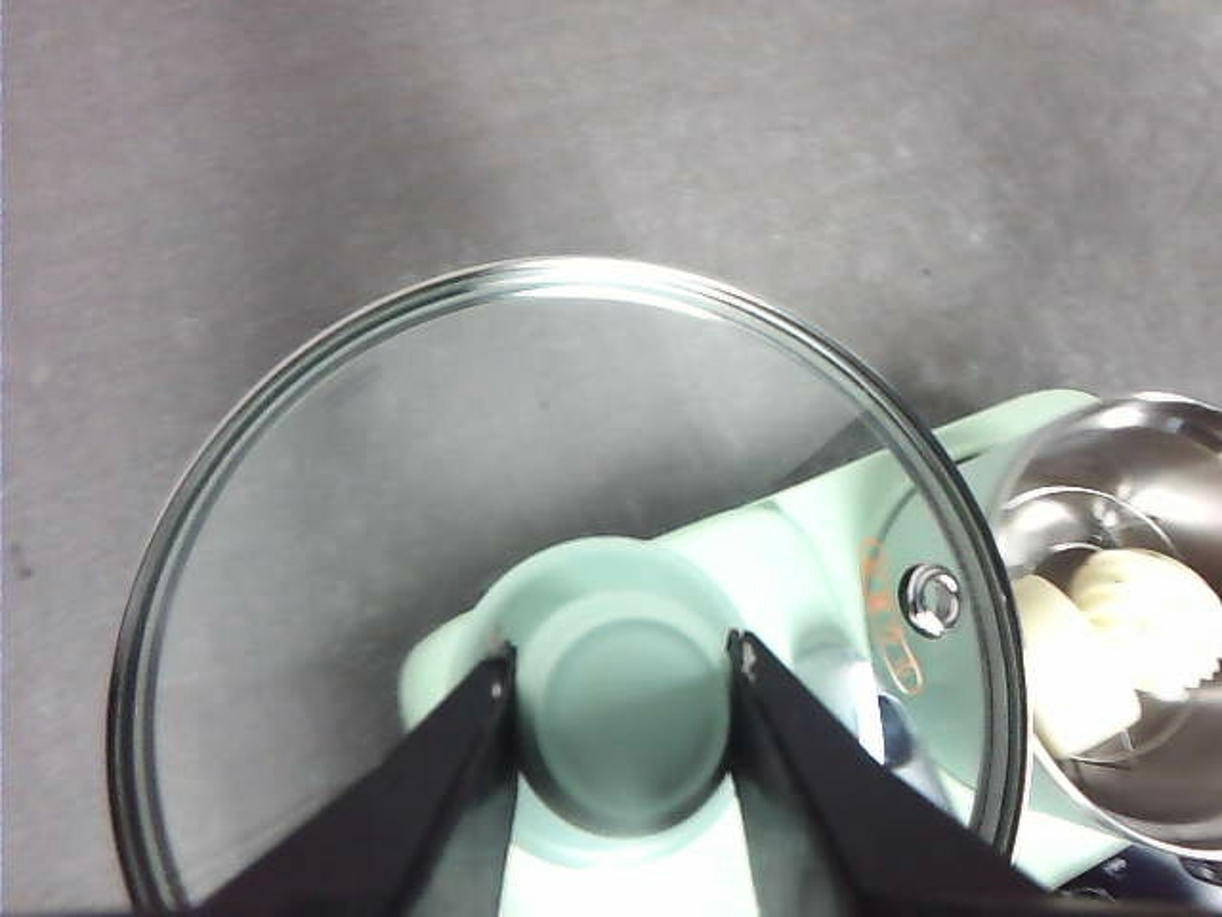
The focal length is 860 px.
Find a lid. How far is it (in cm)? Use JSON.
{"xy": [631, 415], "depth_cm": 43.3}
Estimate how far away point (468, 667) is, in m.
0.125
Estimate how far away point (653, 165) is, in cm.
46.7
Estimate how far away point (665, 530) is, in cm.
42.4
